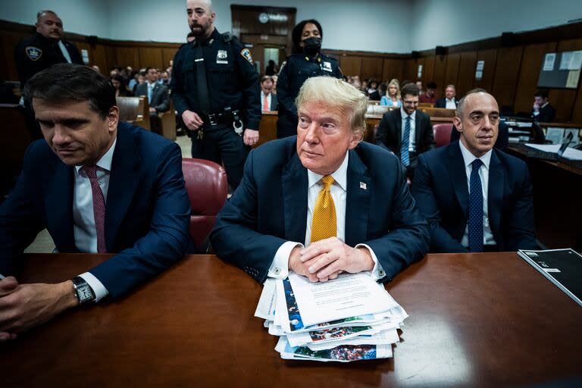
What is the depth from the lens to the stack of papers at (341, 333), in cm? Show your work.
Opposite edges: (254, 315), (407, 313)
Physical size parallel to the image plane ≈ 37.7 cm
Size in the image = √((407 - 254)² + (315 - 313)²) = 153 px
Focal length ≈ 340 px
Distance = focal length · physical size / size in the image = 340 · 37.7 / 153 = 83.8 cm
